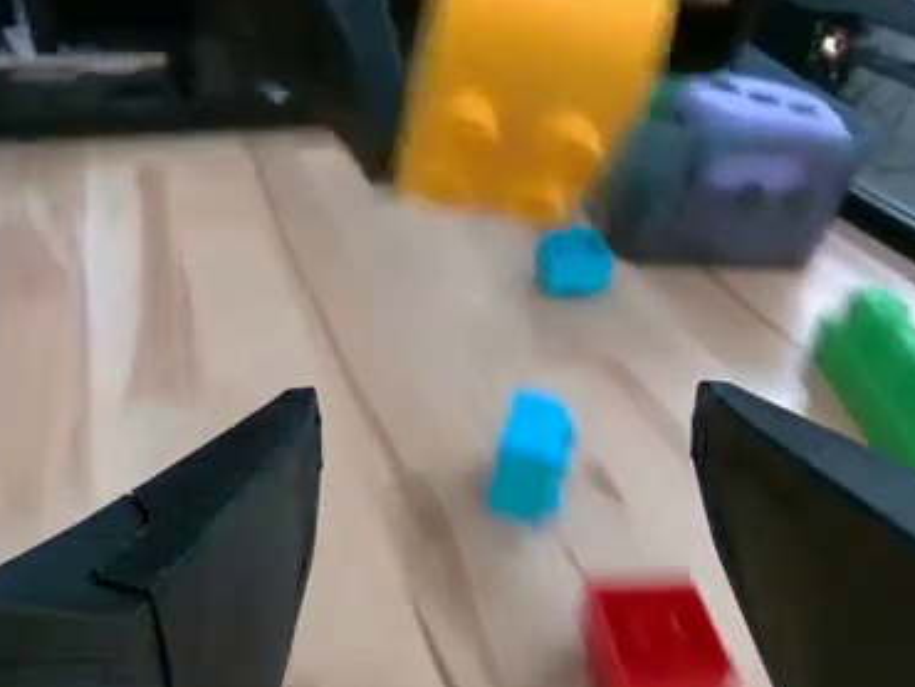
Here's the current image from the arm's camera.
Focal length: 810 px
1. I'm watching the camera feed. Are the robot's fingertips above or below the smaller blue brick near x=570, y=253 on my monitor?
The robot's fingertips appear below the smaller blue brick near x=570, y=253 in the picture.
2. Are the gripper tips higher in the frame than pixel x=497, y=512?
Yes.
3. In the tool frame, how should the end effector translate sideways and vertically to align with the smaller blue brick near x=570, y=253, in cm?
Shift 5.0 cm right and 6.9 cm down.
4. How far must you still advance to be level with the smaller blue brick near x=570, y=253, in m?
Still 0.290 m.
